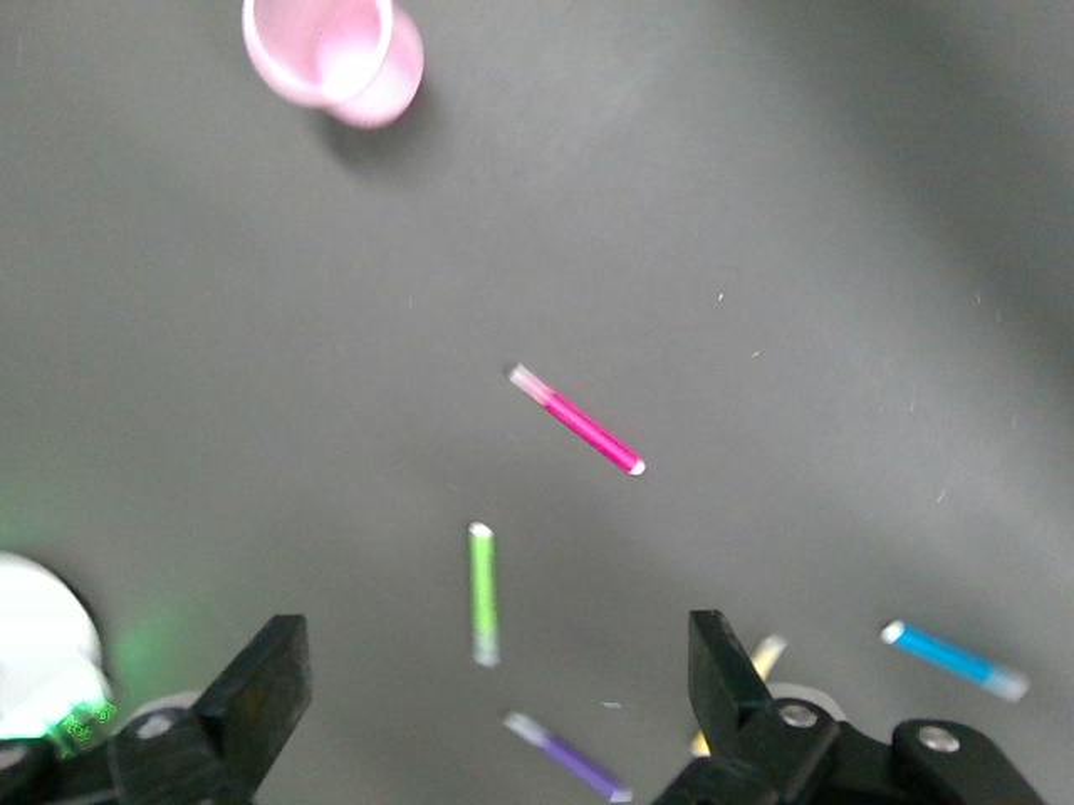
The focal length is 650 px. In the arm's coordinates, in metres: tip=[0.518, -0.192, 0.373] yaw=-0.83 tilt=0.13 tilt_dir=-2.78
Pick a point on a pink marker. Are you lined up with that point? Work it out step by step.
Pink marker: pixel (524, 378)
Going straight down, the gripper lands at: (551, 392)
Gap right in the image ≈ -0.022 m
Gap up in the image ≈ 0.012 m
Image right, in the arm's axes = (cos(yaw), sin(yaw)) = (cos(-0.83), sin(-0.83)) = (0.675, -0.738)
Image up, in the arm's axes = (-sin(yaw), cos(yaw)) = (0.738, 0.675)
Move = gap right × image right + gap up × image up = -0.022 × (0.675, -0.738) + 0.012 × (0.738, 0.675) = (-0.006, 0.024) m
Goal = tip + move = (0.518, -0.192) + (-0.006, 0.024) = (0.512, -0.168) m
Length of the move = √((-0.006)² + 0.024²) = 0.025 m
Lined up (within 0.02 m)? 0.025 ≥ 0.02, so no
